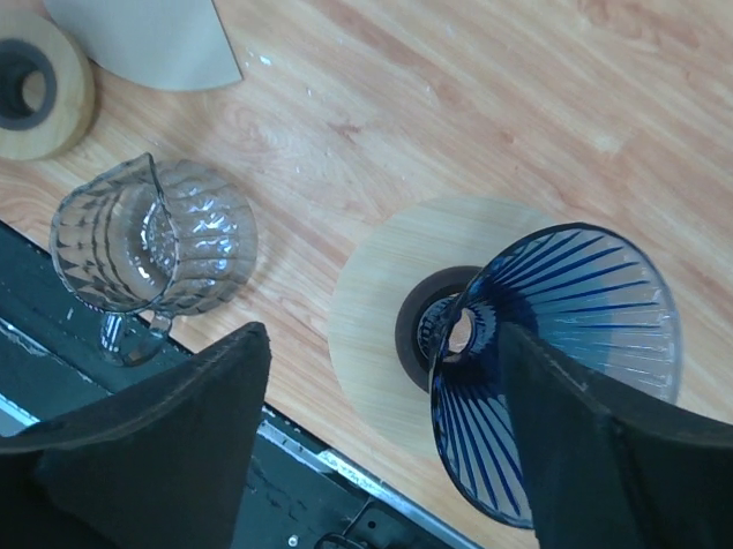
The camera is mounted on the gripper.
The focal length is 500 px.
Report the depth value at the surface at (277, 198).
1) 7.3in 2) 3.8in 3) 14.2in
3
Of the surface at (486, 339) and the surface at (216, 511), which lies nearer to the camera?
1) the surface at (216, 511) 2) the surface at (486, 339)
1
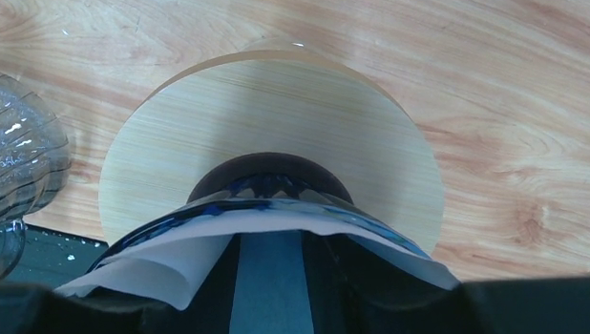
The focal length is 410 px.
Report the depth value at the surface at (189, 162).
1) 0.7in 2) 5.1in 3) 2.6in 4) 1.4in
2
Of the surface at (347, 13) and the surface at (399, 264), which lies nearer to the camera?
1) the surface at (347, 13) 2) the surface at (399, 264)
2
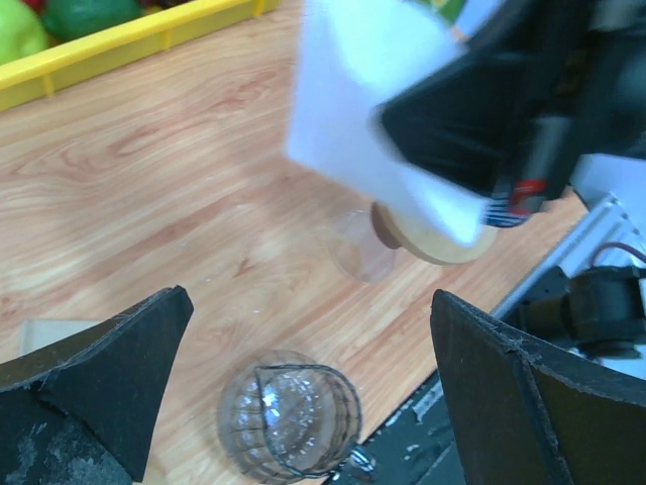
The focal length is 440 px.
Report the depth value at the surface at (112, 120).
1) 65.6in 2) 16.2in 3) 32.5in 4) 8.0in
2
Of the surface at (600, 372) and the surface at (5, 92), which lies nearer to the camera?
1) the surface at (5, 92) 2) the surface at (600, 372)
2
